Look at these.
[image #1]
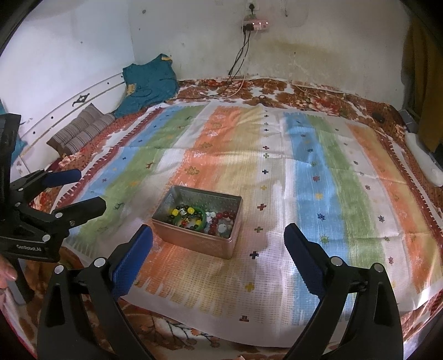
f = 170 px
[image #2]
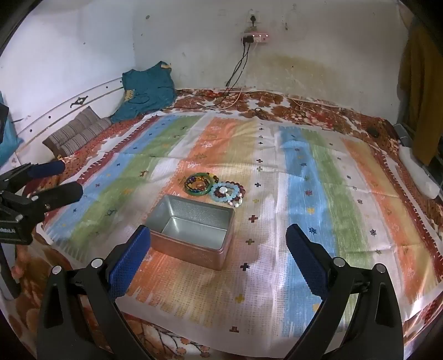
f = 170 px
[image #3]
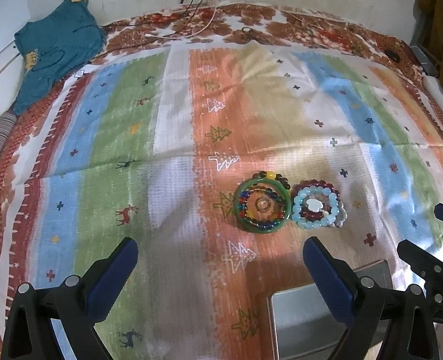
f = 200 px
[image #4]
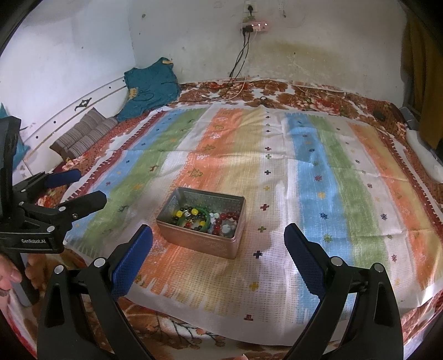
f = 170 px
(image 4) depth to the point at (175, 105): 89.7 cm
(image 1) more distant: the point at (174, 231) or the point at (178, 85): the point at (178, 85)
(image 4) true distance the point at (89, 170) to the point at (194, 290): 59.3 cm
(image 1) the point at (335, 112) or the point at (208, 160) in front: the point at (208, 160)
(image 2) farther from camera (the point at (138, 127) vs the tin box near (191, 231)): the point at (138, 127)
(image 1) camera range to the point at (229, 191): 39.5 cm
